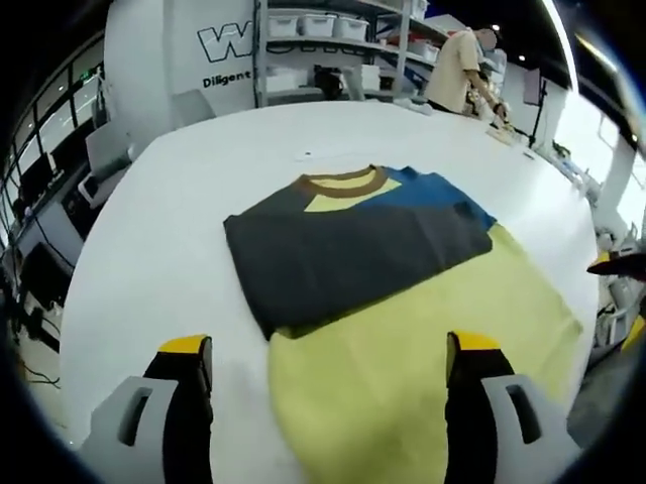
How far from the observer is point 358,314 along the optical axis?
0.17 meters

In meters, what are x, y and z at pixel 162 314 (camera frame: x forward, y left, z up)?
(0.150, 0.157, -0.068)

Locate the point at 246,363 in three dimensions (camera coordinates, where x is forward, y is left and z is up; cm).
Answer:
(13.3, 6.0, -9.1)

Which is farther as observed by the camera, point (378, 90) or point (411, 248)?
point (378, 90)

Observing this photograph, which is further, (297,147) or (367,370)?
(297,147)

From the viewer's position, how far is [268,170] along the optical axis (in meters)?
0.33

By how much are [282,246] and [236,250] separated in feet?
0.15

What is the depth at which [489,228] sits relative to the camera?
0.801 ft

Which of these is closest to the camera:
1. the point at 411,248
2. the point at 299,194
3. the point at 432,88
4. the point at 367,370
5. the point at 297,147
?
the point at 367,370

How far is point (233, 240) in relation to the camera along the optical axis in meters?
0.21

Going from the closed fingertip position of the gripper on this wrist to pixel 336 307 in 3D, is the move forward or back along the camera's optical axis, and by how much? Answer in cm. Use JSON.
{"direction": "forward", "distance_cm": 3.8}

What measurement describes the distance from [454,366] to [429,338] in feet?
0.28

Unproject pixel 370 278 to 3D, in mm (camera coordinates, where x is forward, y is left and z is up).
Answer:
(183, -38, -32)

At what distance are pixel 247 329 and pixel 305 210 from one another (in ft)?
0.49

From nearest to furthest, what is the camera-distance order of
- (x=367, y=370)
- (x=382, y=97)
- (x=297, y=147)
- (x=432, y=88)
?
(x=367, y=370) → (x=297, y=147) → (x=432, y=88) → (x=382, y=97)

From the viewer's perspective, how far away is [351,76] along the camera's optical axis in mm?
1207

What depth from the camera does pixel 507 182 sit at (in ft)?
1.27

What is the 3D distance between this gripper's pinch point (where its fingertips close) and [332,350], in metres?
0.04

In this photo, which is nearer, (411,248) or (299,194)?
(411,248)

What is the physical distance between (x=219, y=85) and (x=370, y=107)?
6.395 feet

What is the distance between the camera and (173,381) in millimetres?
53

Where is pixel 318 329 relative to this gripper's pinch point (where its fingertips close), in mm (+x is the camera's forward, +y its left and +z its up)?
(31, 4, -16)

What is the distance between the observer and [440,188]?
0.30 metres

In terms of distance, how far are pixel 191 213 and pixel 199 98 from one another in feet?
6.08

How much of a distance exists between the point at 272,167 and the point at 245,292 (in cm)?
23.6

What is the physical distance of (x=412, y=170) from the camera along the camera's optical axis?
33.2 cm

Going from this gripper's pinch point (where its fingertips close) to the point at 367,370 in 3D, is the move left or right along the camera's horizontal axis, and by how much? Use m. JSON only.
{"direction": "right", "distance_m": 0.032}
